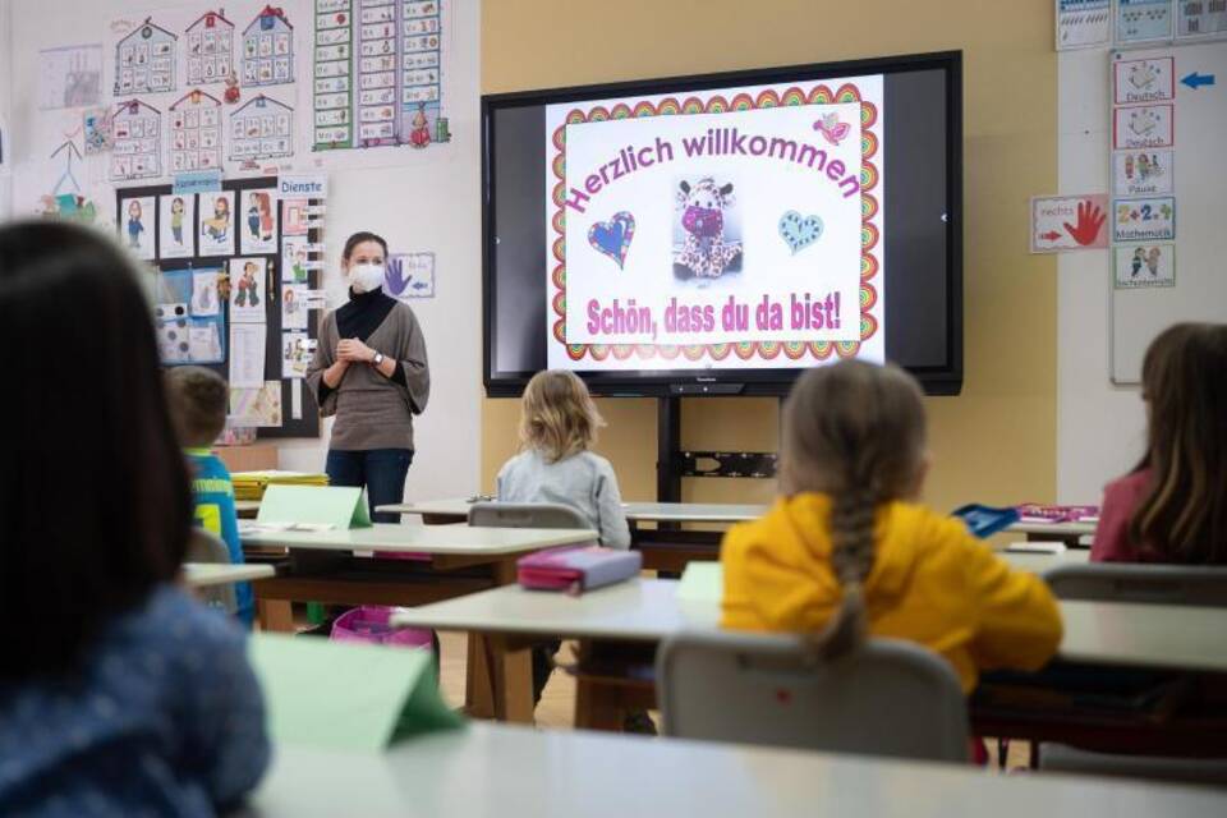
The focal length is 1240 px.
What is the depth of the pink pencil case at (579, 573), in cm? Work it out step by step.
Opposite edges: (517, 573), (641, 567)
True size ~ 18.4 cm
Apparent size = sqrt((641 - 517)**2 + (573 - 567)**2) = 124 px
Distance = focal length * true size / apparent size = 1240 * 18.4 / 124 = 184.0 cm
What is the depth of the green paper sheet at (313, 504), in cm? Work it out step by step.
Opposite edges: (259, 506), (369, 509)
True size ~ 26.1 cm
Apparent size = sqrt((369 - 259)**2 + (509 - 506)**2) = 110 px
Distance = focal length * true size / apparent size = 1240 * 26.1 / 110 = 294.2 cm
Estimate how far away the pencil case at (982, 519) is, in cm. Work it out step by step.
Opposite edges: (952, 513), (1019, 520)
True size ~ 10.8 cm
Apparent size = sqrt((1019 - 952)**2 + (520 - 513)**2) = 67 px
Distance = focal length * true size / apparent size = 1240 * 10.8 / 67 = 199.9 cm
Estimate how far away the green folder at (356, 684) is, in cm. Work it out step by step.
Opposite edges: (265, 696), (460, 716)
True size ~ 15.3 cm
Apparent size = sqrt((460 - 265)**2 + (716 - 696)**2) = 196 px
Distance = focal length * true size / apparent size = 1240 * 15.3 / 196 = 96.8 cm
